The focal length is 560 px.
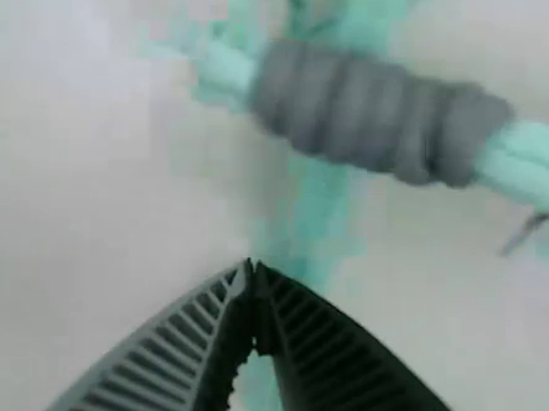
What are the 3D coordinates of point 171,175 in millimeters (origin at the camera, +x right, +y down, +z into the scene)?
(-30, -9, 161)

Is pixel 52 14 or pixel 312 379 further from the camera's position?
pixel 52 14

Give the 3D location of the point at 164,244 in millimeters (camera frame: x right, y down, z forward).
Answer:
(-33, 12, 169)

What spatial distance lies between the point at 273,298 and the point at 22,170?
9.0 centimetres

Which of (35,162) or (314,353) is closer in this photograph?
(314,353)

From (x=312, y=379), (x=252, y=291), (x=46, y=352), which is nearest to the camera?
(x=312, y=379)

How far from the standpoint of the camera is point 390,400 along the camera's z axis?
8.7cm

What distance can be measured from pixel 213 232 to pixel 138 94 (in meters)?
0.045

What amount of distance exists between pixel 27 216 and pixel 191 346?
90mm

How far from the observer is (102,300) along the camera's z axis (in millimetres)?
177

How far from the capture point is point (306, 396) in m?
0.090

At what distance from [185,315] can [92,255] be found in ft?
0.230

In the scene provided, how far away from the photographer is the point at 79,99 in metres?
0.156

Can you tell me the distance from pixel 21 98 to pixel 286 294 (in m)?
0.095

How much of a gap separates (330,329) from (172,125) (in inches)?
3.08

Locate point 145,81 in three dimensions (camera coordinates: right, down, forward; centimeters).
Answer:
(-3.5, -3.4, 15.3)

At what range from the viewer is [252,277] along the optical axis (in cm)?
13.2

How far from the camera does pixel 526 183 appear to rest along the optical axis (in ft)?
0.364

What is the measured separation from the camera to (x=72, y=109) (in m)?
0.158

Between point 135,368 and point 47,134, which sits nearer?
point 135,368

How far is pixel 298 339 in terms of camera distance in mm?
104

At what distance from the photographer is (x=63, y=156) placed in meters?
0.162

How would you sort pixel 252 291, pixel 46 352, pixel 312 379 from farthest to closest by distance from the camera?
1. pixel 46 352
2. pixel 252 291
3. pixel 312 379
